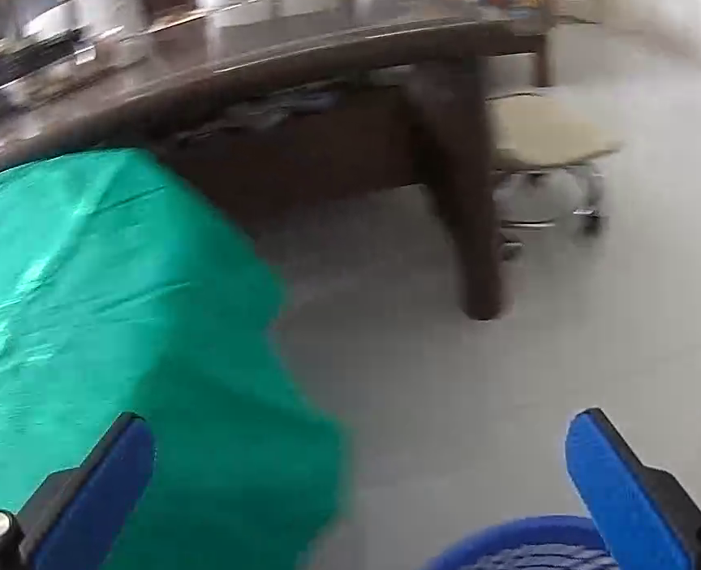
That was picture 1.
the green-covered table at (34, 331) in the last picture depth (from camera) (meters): 0.262
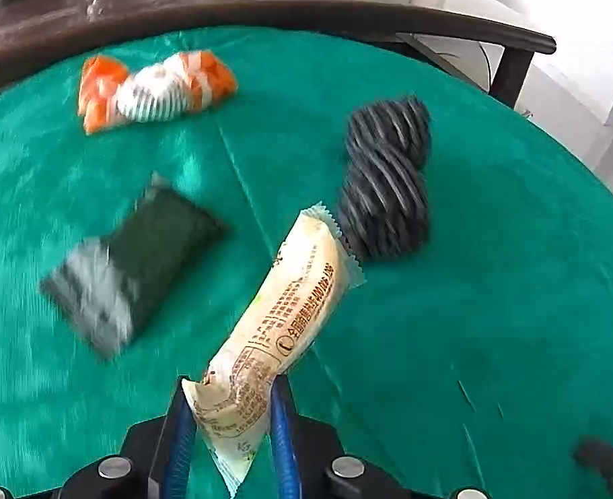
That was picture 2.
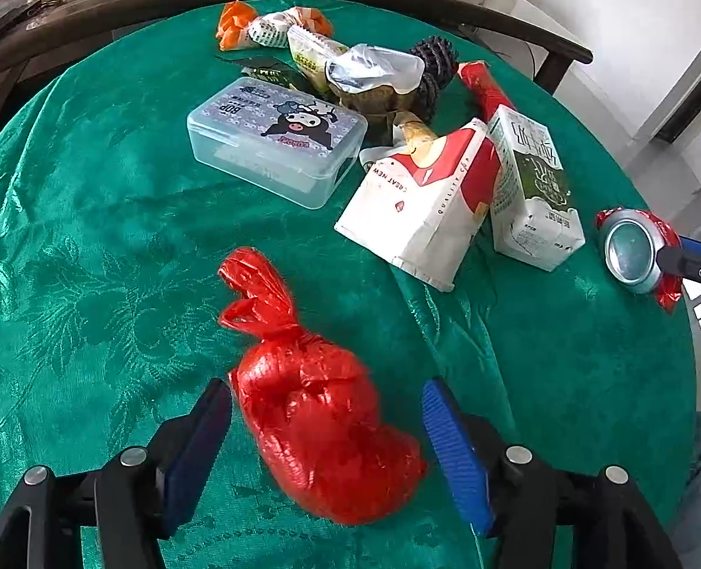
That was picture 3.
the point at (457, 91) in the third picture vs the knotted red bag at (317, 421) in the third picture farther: point at (457, 91) in the third picture
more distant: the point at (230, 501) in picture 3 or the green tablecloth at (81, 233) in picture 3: green tablecloth at (81, 233) in picture 3
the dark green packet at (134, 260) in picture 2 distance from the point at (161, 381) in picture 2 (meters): 0.053
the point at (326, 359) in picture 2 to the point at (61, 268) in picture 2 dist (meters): 0.123
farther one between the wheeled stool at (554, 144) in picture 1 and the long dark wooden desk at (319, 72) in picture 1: wheeled stool
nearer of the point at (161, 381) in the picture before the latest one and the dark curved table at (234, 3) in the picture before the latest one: point at (161, 381) in the picture before the latest one
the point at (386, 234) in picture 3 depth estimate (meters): 0.165
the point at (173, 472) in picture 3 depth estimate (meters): 0.065
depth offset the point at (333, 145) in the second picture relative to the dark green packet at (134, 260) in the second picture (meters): 0.100
